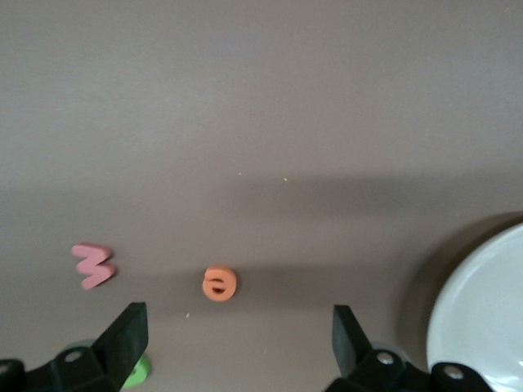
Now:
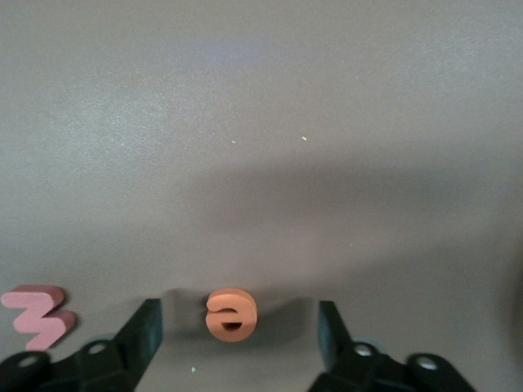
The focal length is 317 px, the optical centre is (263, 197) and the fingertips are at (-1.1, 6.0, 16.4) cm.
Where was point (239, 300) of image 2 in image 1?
[226, 275]
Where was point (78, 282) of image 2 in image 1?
[122, 245]
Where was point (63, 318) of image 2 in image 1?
[109, 268]
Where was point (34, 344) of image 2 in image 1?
[87, 281]
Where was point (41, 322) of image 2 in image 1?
[94, 268]
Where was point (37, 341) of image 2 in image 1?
[90, 280]
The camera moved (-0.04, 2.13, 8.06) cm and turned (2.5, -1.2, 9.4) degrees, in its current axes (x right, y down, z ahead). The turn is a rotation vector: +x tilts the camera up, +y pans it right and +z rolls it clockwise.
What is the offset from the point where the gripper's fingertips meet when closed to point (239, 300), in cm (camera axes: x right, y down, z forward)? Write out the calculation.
In image 1: (226, 275)
Lens distortion: small
Without the rotation = (226, 275) rotated by (-2.5, 1.2, -9.4) degrees = (247, 294)
Shift in x = 247 - 239 = 8 px, too small to triangulate
Depth: about 15.5 cm
Right of the camera = (x - centre x) * depth / focal length = (239 - 263) * 15.5 / 317 = -1.2 cm
Down from the camera = (y - centre y) * depth / focal length = (300 - 197) * 15.5 / 317 = 5.0 cm
Offset = (right, down, depth) - fingertips = (-1.2, 5.0, 15.5) - (-1.1, 6.0, 16.4) = (-0.1, -1.0, -0.9) cm
Between the fingers? yes
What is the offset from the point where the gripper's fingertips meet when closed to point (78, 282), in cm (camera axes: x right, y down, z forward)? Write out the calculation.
In image 1: (122, 245)
Lens distortion: small
Without the rotation = (122, 245) rotated by (-2.5, 1.2, -9.4) degrees = (139, 281)
Shift in x = 139 - 78 = 61 px
Pixels from centre = 139 - 263 = -124 px
Depth = (focal length * move right - pixels from centre * move ahead) / shift = (317 * (-0.04) - (-124) * 8.06) / 61 = (-12.68 - (-999.44)) / 61 = 986.76 / 61 = 16.2 cm
Right of the camera: about -9.6 cm
Down from the camera: about 4.4 cm
Offset = (right, down, depth) - fingertips = (-9.6, 4.4, 16.2) - (-1.1, 6.0, 16.4) = (-8.5, -1.6, -0.2) cm
Between the fingers? no
